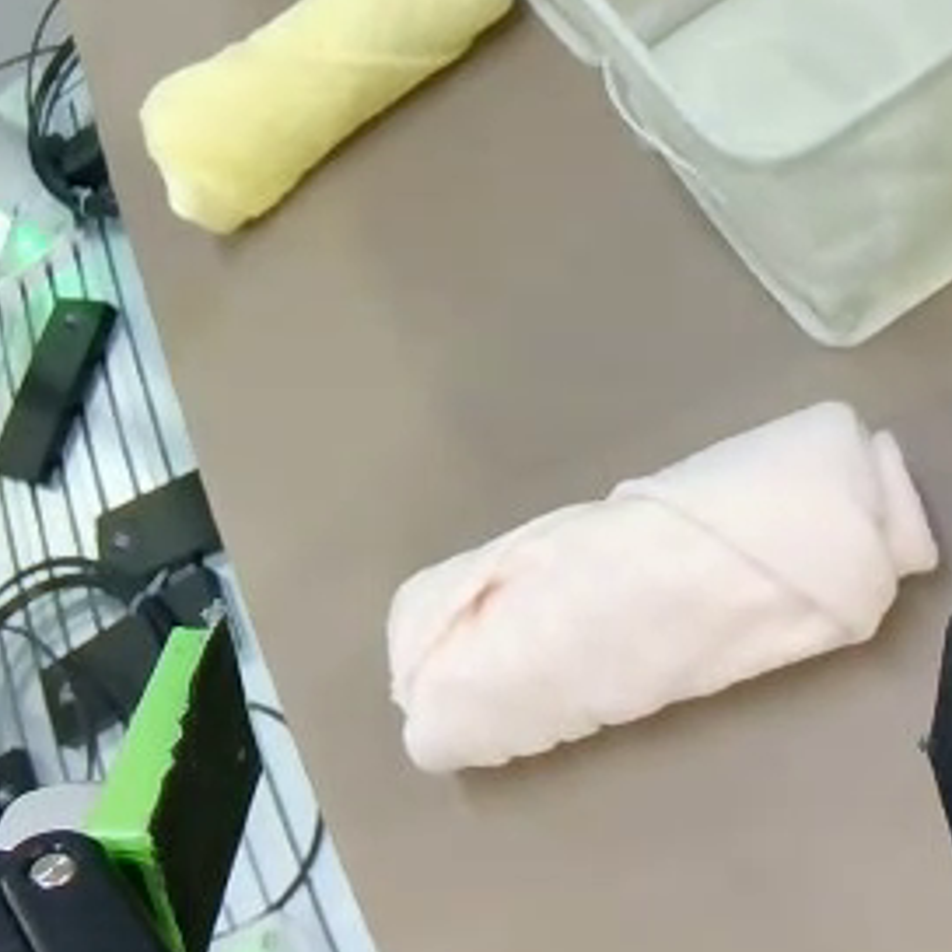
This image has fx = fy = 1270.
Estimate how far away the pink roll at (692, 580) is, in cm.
48.3
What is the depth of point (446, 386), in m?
0.620
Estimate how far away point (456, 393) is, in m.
0.616
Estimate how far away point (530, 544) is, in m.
0.483
